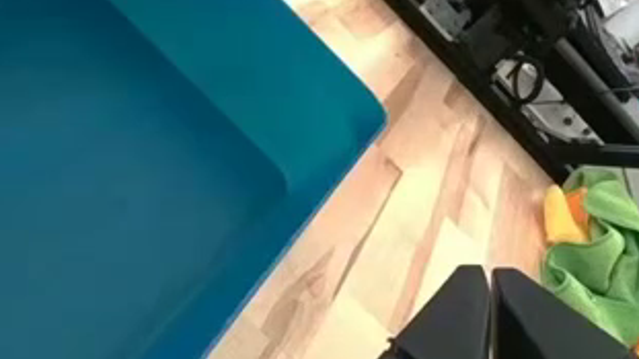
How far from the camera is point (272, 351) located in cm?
22.9

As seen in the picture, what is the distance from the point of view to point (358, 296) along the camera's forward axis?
0.918 feet

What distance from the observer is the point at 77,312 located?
0.205m

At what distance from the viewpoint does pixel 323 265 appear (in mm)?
279

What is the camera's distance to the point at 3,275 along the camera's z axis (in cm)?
19.9

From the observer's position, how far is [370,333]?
27.1 cm

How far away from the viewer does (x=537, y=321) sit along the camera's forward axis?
0.261ft

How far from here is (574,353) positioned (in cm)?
6.9

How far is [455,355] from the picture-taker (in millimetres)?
71
